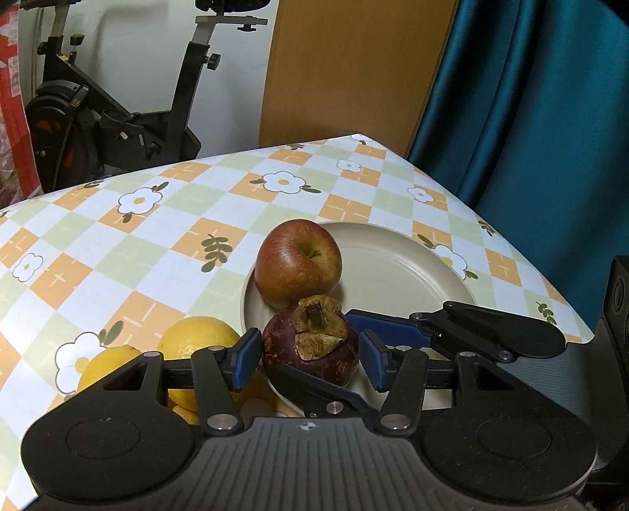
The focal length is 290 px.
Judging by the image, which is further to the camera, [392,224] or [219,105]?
[219,105]

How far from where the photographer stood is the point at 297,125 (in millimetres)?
539

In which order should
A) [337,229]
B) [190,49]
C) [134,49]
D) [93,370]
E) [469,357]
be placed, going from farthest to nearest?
1. [134,49]
2. [190,49]
3. [337,229]
4. [93,370]
5. [469,357]

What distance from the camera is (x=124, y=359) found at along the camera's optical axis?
0.427 ft

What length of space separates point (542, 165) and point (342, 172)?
32.4 cm

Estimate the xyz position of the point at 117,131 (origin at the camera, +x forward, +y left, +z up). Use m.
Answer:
(0.600, 0.510, 0.354)

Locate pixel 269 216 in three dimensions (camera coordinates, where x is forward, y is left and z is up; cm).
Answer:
(31.1, 4.4, 5.2)

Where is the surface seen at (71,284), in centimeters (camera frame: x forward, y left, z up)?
(20.3, 21.7, -1.8)

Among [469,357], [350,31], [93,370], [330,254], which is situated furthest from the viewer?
[350,31]

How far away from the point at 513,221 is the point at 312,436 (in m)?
0.499

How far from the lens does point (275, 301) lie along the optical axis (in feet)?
0.645

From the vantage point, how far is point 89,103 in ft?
2.186

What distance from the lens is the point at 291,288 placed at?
0.187 meters

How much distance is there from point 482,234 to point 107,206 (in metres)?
0.497

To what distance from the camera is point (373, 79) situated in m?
0.468

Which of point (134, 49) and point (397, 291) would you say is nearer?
point (397, 291)

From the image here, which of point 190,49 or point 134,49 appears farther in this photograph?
point 134,49

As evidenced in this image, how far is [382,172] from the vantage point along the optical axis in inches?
17.49

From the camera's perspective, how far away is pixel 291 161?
0.413 meters

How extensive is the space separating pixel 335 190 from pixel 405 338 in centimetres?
25.1

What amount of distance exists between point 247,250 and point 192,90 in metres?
0.739

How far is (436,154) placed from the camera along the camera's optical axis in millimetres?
580

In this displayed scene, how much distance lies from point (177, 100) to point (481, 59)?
0.824 metres
